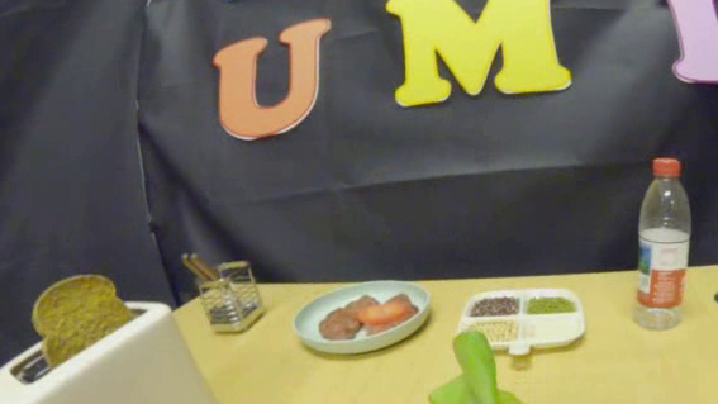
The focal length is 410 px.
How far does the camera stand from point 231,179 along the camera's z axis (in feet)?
3.20

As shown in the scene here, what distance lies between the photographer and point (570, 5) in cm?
67.0

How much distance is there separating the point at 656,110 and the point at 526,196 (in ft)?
1.11

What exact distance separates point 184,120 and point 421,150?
25.13 inches

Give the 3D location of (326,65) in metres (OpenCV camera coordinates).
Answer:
(-0.098, -0.352, 0.883)

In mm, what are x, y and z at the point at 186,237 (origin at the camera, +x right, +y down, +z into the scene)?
(-482, 86, 1038)

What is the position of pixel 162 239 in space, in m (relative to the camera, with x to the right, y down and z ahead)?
(-0.560, 0.089, 1.028)

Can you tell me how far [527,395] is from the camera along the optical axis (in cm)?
33.2

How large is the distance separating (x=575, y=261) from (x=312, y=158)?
619mm

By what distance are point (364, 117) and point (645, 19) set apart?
63.6 cm

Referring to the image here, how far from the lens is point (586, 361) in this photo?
36.0 cm

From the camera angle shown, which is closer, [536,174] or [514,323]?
[514,323]

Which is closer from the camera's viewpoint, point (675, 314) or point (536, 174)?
point (675, 314)

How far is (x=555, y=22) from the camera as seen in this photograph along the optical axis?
0.69m

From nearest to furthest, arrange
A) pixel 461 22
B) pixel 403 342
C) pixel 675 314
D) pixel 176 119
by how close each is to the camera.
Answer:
pixel 675 314 < pixel 403 342 < pixel 461 22 < pixel 176 119

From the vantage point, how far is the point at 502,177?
30.13 inches

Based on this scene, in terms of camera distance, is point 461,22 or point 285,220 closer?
point 461,22

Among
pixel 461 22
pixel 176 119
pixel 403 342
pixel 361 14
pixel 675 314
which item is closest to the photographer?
pixel 675 314

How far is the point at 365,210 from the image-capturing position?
878 millimetres

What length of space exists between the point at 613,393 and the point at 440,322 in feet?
0.94

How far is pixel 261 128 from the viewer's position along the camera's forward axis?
0.94m

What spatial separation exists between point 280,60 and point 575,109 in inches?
26.60

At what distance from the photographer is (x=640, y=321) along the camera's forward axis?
1.304 ft
